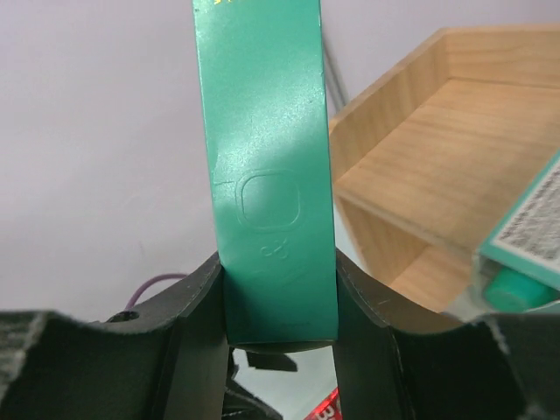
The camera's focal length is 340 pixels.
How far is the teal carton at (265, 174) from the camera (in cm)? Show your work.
True size ≈ 3.8 cm
Edge pixels: (210, 178), (330, 170)
Size in the image = sqrt((330 - 210)^2 + (178 - 170)^2) = 120 px
Depth = focal length * true size / size in the image = 340 * 3.8 / 120 = 10.8 cm
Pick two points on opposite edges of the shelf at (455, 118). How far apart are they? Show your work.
True size ≈ 27.0 cm
Edge pixels: (361, 258), (517, 27)
Size in the image = sqrt((517 - 361)^2 + (258 - 27)^2) = 279 px
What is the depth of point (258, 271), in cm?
11.0
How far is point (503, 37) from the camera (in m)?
0.303
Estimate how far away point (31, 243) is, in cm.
67.7
